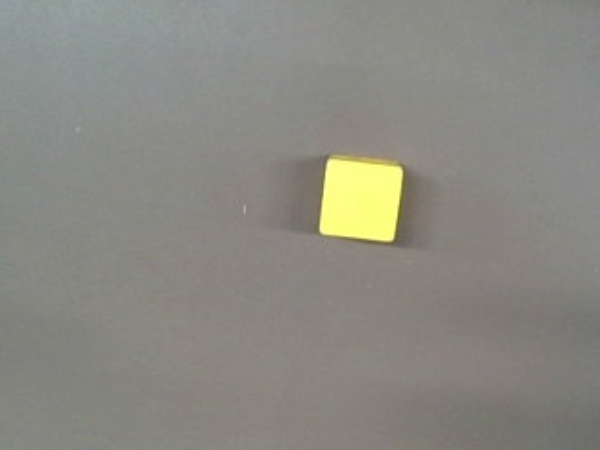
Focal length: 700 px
How wide is the yellow block, for grasping purposes? Answer: 4.8 centimetres.
